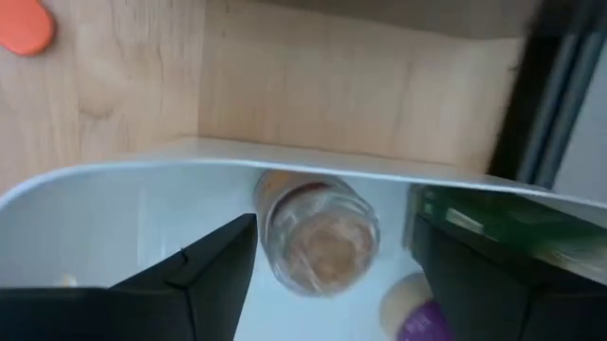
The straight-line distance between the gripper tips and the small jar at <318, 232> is 14 millimetres.
